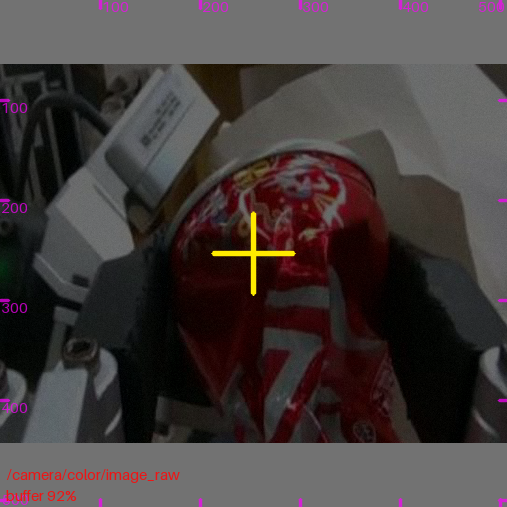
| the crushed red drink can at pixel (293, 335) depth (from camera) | 10.1 centimeters |
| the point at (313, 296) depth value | 10.0 centimeters |
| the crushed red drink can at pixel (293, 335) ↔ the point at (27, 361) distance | 10.9 centimeters |
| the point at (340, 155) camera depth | 11.6 centimeters |
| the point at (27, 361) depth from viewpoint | 16.0 centimeters |
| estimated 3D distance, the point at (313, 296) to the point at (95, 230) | 9.6 centimeters |
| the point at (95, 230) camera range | 16.4 centimeters |
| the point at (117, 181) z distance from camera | 18.0 centimeters |
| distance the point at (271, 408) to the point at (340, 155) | 5.0 centimeters |
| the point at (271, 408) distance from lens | 9.8 centimeters |
